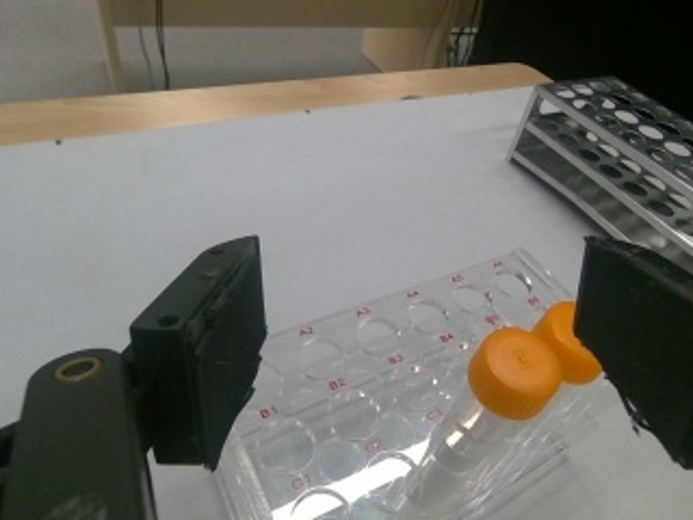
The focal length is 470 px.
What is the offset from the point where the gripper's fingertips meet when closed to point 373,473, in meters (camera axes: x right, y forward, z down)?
(-0.008, 0.031, 0.063)

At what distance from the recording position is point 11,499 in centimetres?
4.5

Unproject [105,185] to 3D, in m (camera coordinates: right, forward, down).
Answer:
(-0.162, 0.323, -0.050)

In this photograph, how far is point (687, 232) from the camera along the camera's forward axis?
304 millimetres

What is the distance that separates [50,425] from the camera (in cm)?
5.4

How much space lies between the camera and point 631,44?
40.63 inches

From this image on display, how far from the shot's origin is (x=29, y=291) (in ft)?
0.836

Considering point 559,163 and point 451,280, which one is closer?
point 451,280

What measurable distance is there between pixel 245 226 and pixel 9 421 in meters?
0.160

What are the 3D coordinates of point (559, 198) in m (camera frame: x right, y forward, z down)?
(0.181, 0.389, -0.052)

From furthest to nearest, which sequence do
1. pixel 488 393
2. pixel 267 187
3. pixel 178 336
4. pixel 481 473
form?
pixel 267 187
pixel 481 473
pixel 488 393
pixel 178 336

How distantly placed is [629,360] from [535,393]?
0.102ft

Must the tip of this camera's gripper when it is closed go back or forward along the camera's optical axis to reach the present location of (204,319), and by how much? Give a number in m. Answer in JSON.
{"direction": "back", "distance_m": 0.040}

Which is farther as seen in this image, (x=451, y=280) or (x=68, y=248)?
(x=68, y=248)

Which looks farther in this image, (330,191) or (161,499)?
(330,191)

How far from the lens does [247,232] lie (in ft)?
1.017

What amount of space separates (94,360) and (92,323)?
0.670 ft

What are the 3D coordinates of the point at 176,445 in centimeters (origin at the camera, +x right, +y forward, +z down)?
(-2.5, 7.0, 2.7)

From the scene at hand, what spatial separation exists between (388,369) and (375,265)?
14.0 cm

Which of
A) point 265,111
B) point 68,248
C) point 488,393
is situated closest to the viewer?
point 488,393

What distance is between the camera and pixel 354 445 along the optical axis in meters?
0.147

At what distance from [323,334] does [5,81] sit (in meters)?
2.054

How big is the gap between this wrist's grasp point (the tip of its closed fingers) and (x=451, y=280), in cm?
9.7

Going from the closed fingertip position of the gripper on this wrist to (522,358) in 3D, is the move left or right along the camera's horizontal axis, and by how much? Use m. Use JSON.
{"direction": "right", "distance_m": 0.027}

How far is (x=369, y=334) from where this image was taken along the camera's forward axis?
179mm

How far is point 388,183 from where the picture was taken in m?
0.371

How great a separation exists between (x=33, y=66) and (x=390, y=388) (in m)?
2.177
